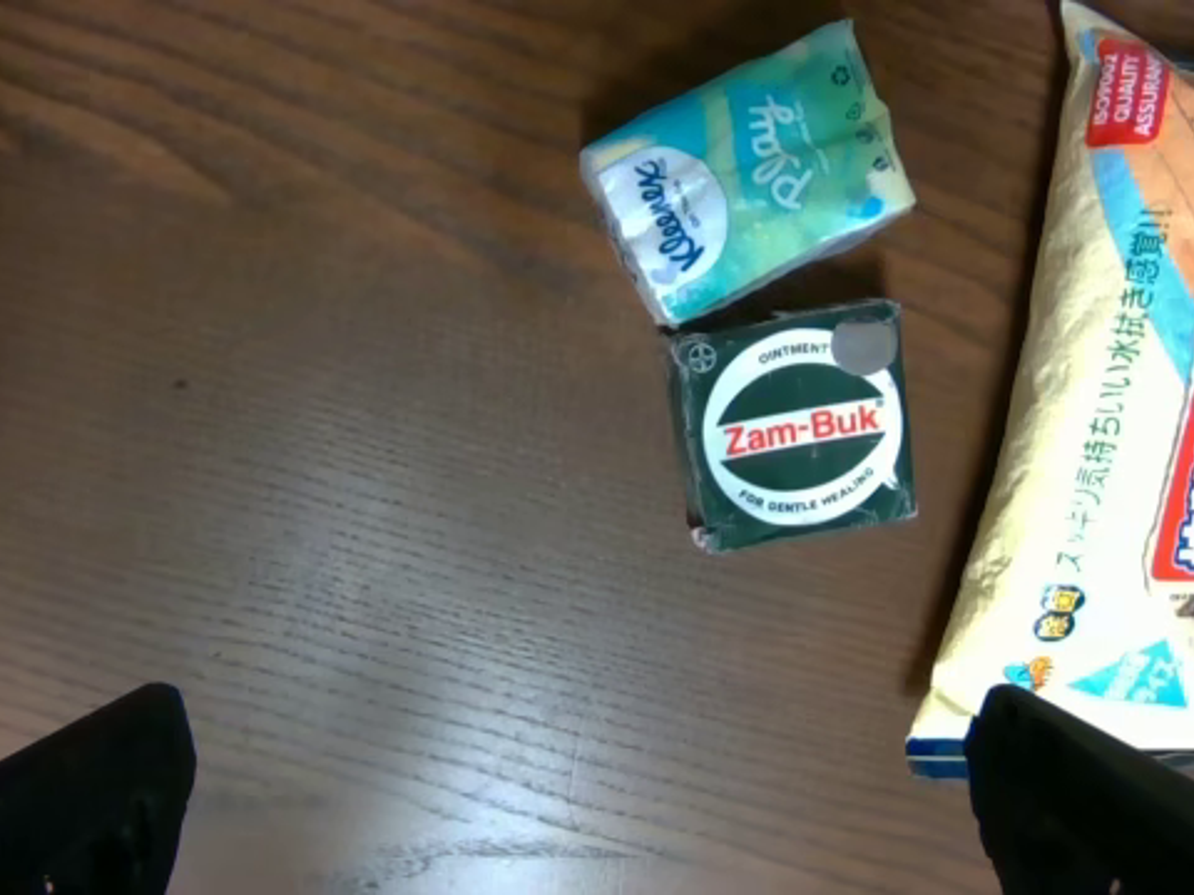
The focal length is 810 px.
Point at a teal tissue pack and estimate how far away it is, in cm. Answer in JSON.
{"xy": [747, 177], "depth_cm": 20.3}
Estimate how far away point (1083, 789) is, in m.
0.073
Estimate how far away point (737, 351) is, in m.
0.220
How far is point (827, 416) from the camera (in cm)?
22.3
